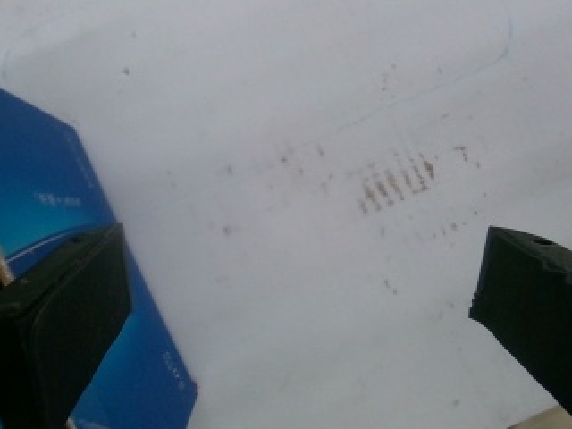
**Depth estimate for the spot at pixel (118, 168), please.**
Close to 309 mm.

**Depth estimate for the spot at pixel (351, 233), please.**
Close to 331 mm.

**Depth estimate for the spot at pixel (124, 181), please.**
Close to 309 mm.

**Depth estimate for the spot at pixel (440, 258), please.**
Close to 340 mm.

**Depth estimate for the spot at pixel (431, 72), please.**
Close to 338 mm.

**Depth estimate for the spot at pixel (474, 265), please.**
Close to 343 mm.

